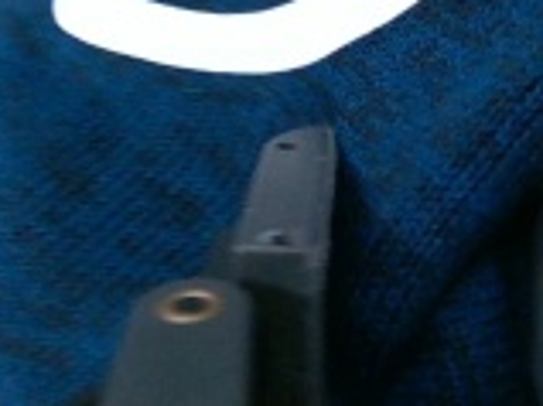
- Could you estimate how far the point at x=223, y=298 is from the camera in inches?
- 2.7 inches
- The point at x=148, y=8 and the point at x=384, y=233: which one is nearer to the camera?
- the point at x=384, y=233
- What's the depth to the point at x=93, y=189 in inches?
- 3.9 inches
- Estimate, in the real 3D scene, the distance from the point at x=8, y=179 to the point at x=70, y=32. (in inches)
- 1.0 inches
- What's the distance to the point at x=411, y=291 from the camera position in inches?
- 3.2 inches
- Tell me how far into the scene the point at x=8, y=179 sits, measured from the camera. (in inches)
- 4.0 inches
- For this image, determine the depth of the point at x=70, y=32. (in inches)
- 4.4 inches
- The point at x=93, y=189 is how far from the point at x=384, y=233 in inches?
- 1.5 inches
